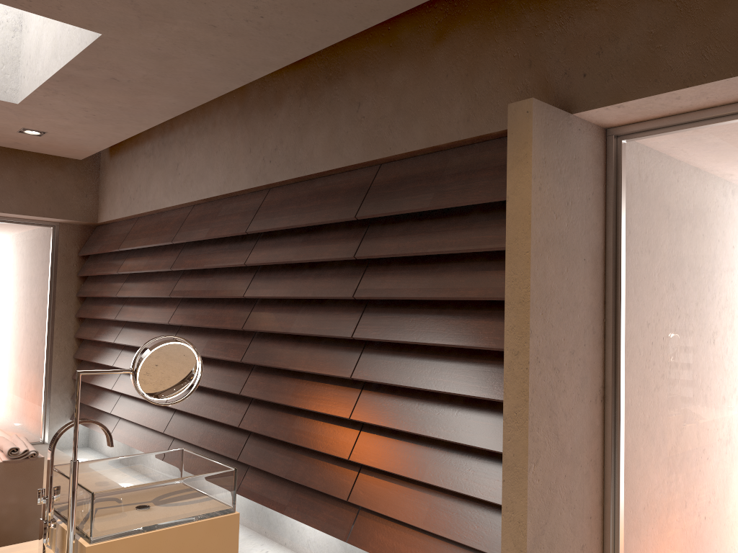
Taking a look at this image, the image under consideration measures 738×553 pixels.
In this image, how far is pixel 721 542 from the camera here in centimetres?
212

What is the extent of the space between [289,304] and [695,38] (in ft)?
7.57

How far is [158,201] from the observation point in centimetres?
488

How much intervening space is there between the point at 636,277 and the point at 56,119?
12.4 ft

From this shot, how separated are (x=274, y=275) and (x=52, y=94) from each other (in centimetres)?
172

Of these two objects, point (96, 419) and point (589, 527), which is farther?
point (96, 419)

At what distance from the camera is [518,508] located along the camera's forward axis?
6.84 ft

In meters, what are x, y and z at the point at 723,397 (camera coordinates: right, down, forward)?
(1.19, 0.41, 2.13)

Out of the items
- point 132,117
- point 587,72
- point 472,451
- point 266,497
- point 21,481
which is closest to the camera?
point 587,72

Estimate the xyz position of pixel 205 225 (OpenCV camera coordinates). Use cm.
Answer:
(-108, -34, 424)

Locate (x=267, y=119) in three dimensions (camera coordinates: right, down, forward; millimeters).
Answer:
(-607, -932, 3802)

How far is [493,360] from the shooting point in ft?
8.18

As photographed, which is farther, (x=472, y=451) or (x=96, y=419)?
(x=96, y=419)

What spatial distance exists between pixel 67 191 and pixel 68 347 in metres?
1.43

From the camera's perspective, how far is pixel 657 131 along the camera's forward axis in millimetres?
2343

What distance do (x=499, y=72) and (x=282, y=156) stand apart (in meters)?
1.51

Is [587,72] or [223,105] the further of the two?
[223,105]

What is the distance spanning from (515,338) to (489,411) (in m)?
0.48

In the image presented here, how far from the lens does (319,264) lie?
338cm

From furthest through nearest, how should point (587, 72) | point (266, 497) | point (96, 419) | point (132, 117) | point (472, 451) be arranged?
1. point (96, 419)
2. point (132, 117)
3. point (266, 497)
4. point (472, 451)
5. point (587, 72)

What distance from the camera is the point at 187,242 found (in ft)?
15.0

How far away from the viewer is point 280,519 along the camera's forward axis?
365cm

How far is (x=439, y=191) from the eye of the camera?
2.70 metres
